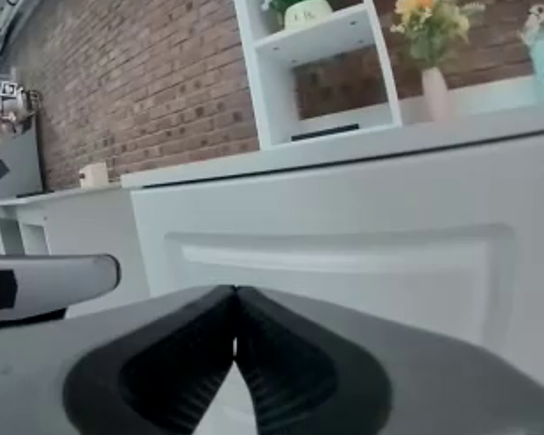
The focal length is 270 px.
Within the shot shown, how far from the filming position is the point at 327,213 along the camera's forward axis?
18.0 centimetres

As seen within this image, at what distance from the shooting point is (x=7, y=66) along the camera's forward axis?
1815 millimetres

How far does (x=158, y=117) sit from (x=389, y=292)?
1.17 metres

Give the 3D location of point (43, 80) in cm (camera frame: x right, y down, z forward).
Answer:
(-183.2, -100.7, 146.6)

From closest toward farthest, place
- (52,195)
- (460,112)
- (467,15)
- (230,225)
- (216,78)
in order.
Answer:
(230,225) < (467,15) < (460,112) < (52,195) < (216,78)

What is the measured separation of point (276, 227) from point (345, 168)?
0.217 ft

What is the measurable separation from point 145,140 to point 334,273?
1.20 metres

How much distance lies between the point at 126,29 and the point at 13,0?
1679mm

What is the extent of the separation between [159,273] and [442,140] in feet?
0.94

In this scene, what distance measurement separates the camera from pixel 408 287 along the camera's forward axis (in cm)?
17.3

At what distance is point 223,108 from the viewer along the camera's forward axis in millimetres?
924

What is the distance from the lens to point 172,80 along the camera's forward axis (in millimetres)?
979

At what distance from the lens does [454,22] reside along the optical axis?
15.78 inches

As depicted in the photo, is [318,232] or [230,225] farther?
[230,225]

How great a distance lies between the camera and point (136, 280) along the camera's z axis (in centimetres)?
94.3

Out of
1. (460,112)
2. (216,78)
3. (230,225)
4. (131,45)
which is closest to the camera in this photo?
(230,225)

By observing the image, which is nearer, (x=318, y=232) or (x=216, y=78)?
(x=318, y=232)

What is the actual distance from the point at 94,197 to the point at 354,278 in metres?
0.86

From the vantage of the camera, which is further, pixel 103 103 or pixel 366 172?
pixel 103 103

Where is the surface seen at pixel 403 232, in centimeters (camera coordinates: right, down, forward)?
(8.2, 1.2, 16.3)

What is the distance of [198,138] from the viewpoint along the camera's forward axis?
3.295 ft

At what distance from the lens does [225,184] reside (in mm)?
208

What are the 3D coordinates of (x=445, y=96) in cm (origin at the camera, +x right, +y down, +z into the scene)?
(39.1, -24.3, 49.8)
